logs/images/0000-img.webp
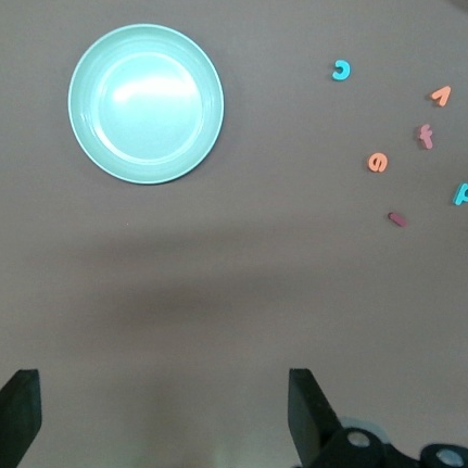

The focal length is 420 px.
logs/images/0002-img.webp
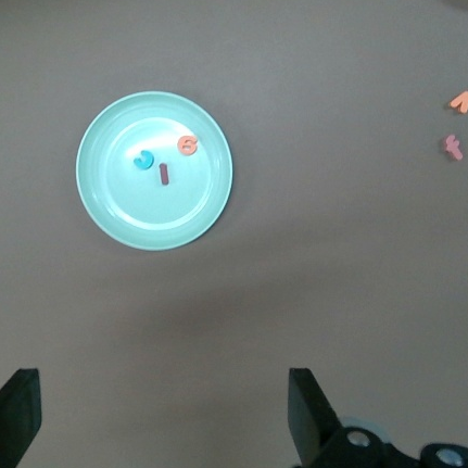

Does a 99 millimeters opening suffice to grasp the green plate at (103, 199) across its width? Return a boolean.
false
